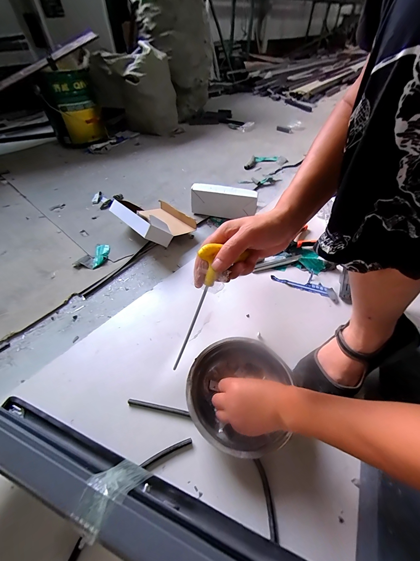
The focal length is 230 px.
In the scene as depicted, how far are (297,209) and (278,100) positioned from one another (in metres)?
2.37

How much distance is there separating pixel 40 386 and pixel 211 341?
1.132ft

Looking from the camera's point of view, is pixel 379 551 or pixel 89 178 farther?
pixel 89 178

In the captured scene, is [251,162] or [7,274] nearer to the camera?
[7,274]

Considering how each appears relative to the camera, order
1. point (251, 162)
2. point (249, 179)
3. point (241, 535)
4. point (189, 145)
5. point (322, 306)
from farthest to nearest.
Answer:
point (189, 145), point (251, 162), point (249, 179), point (322, 306), point (241, 535)

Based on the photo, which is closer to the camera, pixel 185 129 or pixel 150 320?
pixel 150 320

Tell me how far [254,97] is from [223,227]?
242.7 centimetres

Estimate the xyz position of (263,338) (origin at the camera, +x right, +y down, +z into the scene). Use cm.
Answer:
(11.8, 12.6, 51.2)

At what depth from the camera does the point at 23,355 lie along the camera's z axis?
0.50 meters

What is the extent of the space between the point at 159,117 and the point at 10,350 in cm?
141.3

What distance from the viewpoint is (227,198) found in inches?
30.95

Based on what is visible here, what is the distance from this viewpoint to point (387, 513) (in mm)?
294

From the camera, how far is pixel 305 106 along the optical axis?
1891 millimetres

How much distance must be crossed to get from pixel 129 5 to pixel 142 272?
2086mm

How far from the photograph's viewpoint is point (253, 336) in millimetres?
516

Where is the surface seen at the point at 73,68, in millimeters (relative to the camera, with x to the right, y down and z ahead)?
(-634, -983, 1089)

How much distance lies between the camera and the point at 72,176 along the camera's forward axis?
1.09m

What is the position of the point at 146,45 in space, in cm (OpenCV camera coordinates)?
(-32.5, -120.3, 120.1)

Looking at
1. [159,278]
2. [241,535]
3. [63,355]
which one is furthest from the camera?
[159,278]

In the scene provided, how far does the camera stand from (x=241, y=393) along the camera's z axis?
348 mm

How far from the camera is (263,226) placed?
0.27 meters

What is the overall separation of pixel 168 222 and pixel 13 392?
584 mm

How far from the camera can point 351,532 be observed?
314 millimetres
